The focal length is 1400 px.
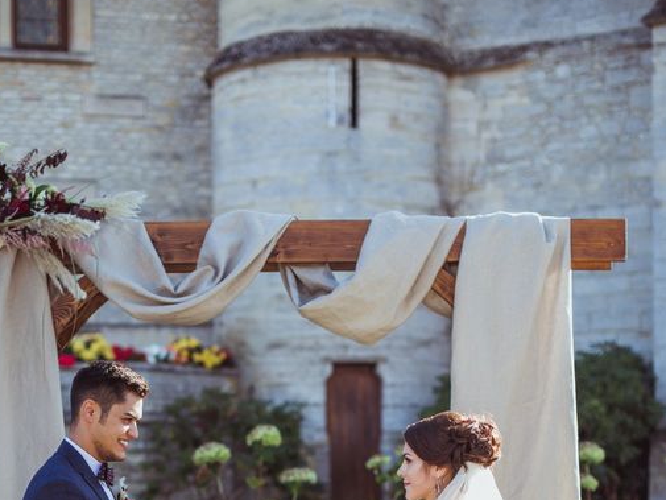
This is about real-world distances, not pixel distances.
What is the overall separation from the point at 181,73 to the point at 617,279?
564 centimetres

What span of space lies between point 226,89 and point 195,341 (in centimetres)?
277

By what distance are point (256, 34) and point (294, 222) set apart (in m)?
9.66

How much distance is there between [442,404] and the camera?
44.7 ft

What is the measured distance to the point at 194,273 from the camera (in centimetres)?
556

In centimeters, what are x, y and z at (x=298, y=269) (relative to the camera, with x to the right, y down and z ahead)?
(-14, 8, 565)

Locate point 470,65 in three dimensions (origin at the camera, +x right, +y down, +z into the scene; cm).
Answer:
(150, -202, 1543)

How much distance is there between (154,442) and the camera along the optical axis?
1346cm

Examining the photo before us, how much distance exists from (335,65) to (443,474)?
11.0m

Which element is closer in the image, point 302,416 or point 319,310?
point 319,310

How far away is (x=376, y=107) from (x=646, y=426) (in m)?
4.29

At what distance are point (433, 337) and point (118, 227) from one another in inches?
374

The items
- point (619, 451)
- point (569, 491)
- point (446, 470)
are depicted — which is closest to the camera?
point (446, 470)

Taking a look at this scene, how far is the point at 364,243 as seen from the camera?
5.57 meters

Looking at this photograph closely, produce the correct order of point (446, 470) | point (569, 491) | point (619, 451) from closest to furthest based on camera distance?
point (446, 470) < point (569, 491) < point (619, 451)

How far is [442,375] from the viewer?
14540mm

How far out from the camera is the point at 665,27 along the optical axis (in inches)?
539

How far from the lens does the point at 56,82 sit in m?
16.2

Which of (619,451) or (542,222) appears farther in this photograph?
(619,451)

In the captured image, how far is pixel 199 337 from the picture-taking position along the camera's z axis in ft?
52.5

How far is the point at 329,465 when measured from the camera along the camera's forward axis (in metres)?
14.4

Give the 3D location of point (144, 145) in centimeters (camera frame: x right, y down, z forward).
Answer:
(-220, -121, 1632)

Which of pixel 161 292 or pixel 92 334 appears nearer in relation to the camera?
pixel 161 292
